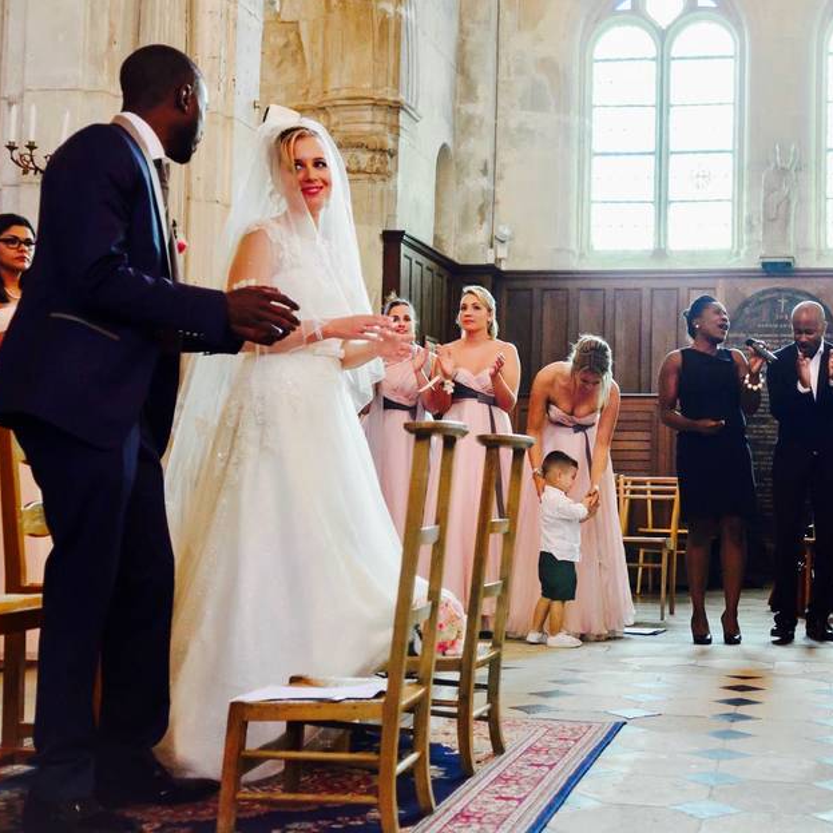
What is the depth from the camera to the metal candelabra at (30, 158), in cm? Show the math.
Edges: (8, 155), (51, 156)
Actual size across the line of sight ≈ 20.0 cm
Size in pixels = √((51 − 8)² + (156 − 155)²) = 43 px
Focal length ≈ 1260 px
Depth = focal length × actual size / size in pixels = 1260 × 20.0 / 43 = 586.0 cm
